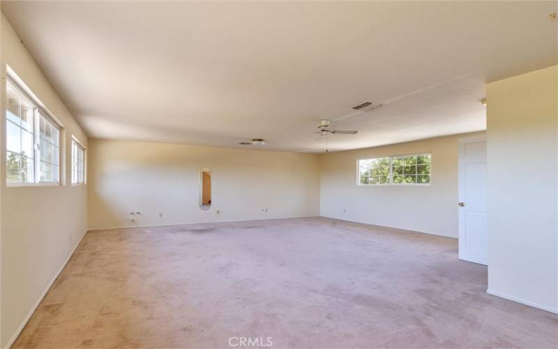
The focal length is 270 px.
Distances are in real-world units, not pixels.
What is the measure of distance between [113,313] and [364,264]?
10.7ft

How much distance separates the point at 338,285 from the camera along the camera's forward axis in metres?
3.23

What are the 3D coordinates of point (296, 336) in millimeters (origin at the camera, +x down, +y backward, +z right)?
(1295, -2125, 142)

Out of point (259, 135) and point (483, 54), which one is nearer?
point (483, 54)

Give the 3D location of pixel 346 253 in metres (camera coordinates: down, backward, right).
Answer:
(1.40, -4.74, 1.20)

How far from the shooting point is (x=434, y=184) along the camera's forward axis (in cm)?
654

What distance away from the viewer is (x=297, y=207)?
9.86m

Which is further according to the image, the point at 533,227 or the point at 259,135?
the point at 259,135

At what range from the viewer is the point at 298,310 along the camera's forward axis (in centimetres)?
257

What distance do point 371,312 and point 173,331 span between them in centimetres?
179

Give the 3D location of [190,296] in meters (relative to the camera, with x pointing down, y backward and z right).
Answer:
(1.31, -2.85, -0.95)

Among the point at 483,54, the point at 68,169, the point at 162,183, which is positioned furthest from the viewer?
the point at 162,183

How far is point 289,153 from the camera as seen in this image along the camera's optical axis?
32.0 feet

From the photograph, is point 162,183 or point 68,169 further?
point 162,183

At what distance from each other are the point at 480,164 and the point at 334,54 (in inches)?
132

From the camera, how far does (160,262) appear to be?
13.4 ft

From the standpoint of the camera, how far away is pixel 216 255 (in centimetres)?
452

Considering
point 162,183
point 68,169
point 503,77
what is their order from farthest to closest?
1. point 162,183
2. point 68,169
3. point 503,77

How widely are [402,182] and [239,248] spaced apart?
4.93m

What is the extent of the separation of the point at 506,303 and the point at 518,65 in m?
2.37

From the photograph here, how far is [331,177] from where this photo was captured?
9.76m

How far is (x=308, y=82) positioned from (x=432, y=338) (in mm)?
2627

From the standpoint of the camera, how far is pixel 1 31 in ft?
5.81
